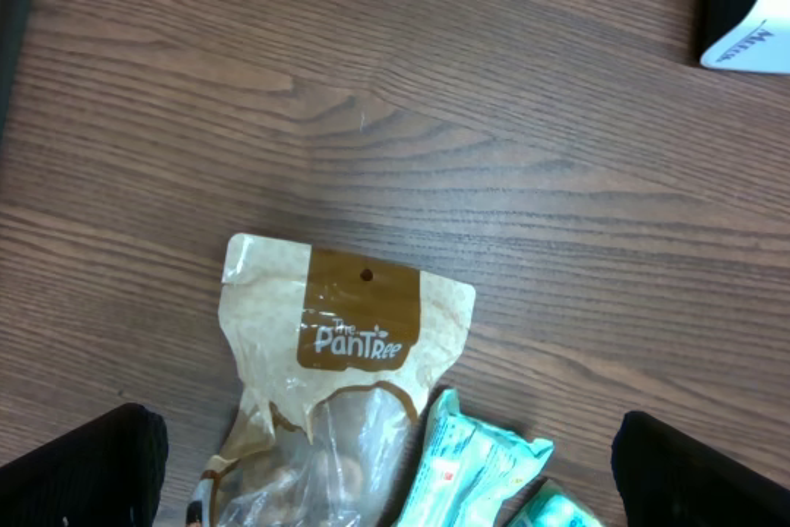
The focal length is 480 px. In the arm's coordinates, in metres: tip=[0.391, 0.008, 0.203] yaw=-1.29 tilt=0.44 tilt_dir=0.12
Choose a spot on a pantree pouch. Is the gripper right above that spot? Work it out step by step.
Pantree pouch: pixel (345, 324)
Spot straight below the gripper: (360, 322)
Error right in the picture ≈ -0.008 m
Error up in the picture ≈ -0.001 m
Picture right, in the arm's axes = (cos(yaw), sin(yaw)) = (cos(-1.29), sin(-1.29)) = (0.277, -0.961)
Picture up, in the arm's axes = (-sin(yaw), cos(yaw)) = (0.961, 0.277)
Move = error right × picture right + error up × picture up = -0.008 × (0.277, -0.961) + (-0.001) × (0.961, 0.277) = (-0.003, 0.007) m
New position = tip + move = (0.391, 0.008) + (-0.003, 0.007) = (0.388, 0.015) m
Distance to move = √((-0.003)² + 0.007²) = 0.008 m
Lined up (within 0.02 m)? 0.008 < 0.02, so yes
